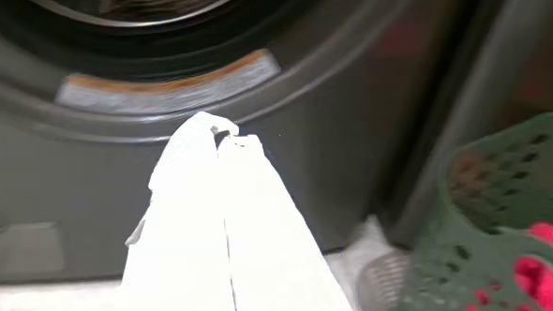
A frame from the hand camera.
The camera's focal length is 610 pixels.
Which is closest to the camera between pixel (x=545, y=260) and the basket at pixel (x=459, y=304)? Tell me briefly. Pixel (x=545, y=260), it seems.
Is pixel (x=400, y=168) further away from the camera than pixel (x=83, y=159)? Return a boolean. True
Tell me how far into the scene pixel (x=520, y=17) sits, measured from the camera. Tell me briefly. 70.5 centimeters or so.
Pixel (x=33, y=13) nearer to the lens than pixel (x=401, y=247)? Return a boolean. True
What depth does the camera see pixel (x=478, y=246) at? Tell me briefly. 65.6 centimeters.
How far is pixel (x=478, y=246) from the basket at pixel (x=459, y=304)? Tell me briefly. Roughly 9.3 centimeters.
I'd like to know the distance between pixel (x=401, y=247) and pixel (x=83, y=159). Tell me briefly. Somewhere around 51.3 centimeters.
